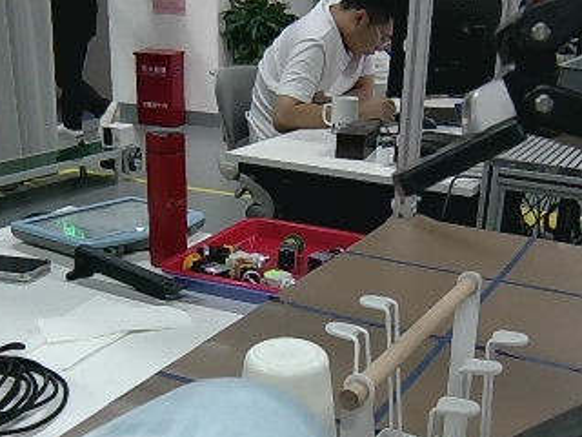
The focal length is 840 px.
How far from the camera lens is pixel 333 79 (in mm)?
2812

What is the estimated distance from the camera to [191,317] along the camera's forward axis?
4.003 feet

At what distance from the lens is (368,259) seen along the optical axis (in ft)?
4.125

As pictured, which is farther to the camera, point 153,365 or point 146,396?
point 153,365

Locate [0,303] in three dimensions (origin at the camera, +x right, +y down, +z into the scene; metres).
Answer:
(-0.429, 0.126, 1.252)

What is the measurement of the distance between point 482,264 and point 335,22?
1719 millimetres

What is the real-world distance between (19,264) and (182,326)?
362 mm

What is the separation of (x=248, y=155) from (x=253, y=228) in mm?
875

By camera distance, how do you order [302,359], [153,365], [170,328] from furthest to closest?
[170,328] > [153,365] > [302,359]

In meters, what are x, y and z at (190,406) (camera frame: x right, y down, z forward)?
(-0.021, 0.039, 0.173)

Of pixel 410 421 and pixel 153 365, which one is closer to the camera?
pixel 410 421

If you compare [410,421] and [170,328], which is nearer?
[410,421]

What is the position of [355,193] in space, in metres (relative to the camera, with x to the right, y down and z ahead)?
(0.170, -0.063, 2.227)

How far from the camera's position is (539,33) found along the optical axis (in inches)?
8.78

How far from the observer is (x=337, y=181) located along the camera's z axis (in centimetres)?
226.9

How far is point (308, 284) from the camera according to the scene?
3.767 ft

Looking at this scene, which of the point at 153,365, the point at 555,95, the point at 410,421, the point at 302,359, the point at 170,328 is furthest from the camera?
the point at 170,328

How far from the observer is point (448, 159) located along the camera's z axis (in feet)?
0.777

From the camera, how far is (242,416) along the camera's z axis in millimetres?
171

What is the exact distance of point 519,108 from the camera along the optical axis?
0.743 feet

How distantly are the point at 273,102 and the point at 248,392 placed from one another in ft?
8.751

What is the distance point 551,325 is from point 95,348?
23.23 inches
